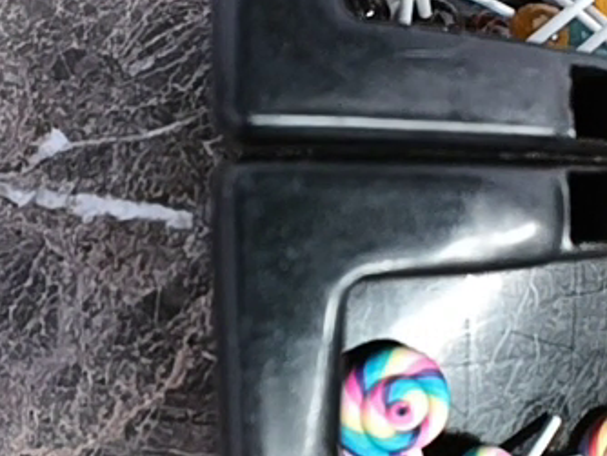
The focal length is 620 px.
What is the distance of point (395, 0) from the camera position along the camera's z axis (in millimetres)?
125

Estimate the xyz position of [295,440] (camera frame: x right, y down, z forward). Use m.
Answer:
(-0.001, 0.017, 0.049)

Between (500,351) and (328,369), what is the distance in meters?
0.10

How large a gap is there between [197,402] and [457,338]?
0.223ft

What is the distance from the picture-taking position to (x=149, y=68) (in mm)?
153

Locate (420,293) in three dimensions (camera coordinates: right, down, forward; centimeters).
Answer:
(2.6, 1.4, 13.5)

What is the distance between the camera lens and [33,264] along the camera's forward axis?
15.1 centimetres

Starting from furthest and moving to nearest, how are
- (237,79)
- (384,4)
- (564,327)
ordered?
1. (564,327)
2. (384,4)
3. (237,79)

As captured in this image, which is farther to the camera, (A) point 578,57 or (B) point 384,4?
(B) point 384,4

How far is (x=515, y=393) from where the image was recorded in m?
0.14

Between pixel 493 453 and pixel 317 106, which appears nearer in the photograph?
pixel 317 106

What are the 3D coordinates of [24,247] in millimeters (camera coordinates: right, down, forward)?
(-72, 5, 151)

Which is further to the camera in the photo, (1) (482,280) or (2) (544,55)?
(1) (482,280)

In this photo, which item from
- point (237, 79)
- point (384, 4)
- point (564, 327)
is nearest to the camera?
point (237, 79)

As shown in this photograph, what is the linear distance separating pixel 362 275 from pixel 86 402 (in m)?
0.13

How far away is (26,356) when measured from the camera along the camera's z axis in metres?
0.15

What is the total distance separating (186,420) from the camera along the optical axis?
156 millimetres

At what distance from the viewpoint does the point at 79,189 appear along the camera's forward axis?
0.498ft

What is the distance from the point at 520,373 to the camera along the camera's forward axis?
14.2cm

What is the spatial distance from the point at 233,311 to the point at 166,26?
0.12 metres

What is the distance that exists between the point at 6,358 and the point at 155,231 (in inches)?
2.12

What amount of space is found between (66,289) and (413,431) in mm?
92

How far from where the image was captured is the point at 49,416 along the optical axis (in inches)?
5.99
